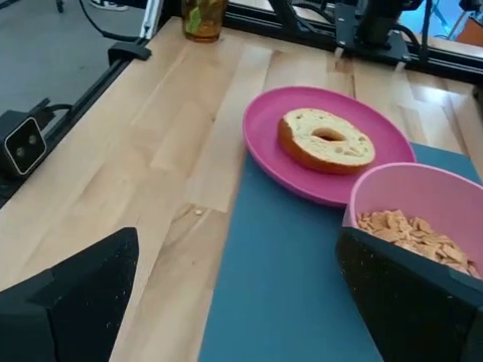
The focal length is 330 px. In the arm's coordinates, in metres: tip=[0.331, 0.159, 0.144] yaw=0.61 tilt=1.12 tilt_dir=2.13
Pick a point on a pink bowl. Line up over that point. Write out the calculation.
Pink bowl: at (469, 215)
Where the gripper would land: below the picture
Gap right in the picture ≈ 0.231 m
Gap up in the picture ≈ 0.113 m
Picture right, in the arm's axes = (cos(yaw), sin(yaw)) = (cos(0.61), sin(0.61)) = (0.820, 0.573)
Picture up, in the arm's axes = (-sin(yaw), cos(yaw)) = (-0.573, 0.820)
Move = gap right × picture right + gap up × picture up = 0.231 × (0.820, 0.573) + 0.113 × (-0.573, 0.820) = (0.125, 0.225) m
Goal = tip + move = (0.331, 0.159) + (0.125, 0.225) = (0.456, 0.384) m
Distance to move = √(0.125² + 0.225²) = 0.257 m
Already lined up (within 0.02 m)? 0.257 ≥ 0.02, so no
